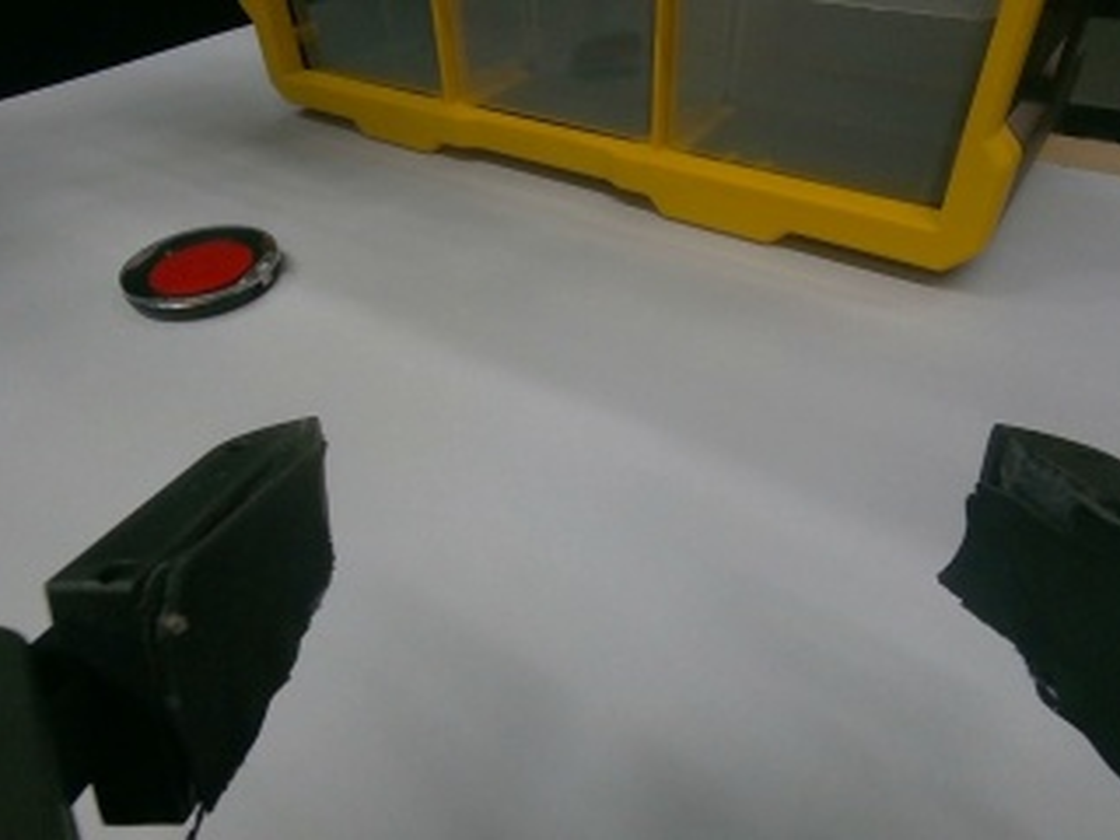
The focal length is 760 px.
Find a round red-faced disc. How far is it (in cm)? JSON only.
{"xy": [201, 271], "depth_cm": 30.1}
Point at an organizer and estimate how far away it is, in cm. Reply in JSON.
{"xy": [824, 120], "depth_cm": 28.2}
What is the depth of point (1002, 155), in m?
0.246
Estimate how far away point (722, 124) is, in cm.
30.6
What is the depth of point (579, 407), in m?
0.241
